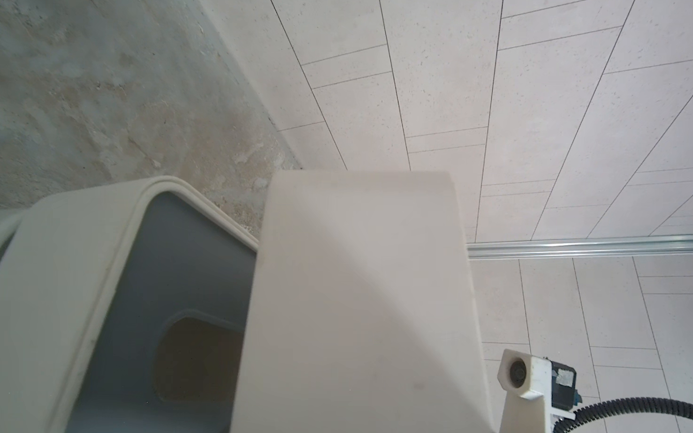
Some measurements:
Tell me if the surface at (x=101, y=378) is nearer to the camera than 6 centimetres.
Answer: No
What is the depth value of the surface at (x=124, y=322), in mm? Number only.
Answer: 102
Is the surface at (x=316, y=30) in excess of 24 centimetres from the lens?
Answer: Yes
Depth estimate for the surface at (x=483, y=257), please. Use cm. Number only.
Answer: 80.1
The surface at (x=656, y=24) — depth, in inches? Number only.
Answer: 13.9
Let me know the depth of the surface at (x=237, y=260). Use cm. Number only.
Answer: 15.6
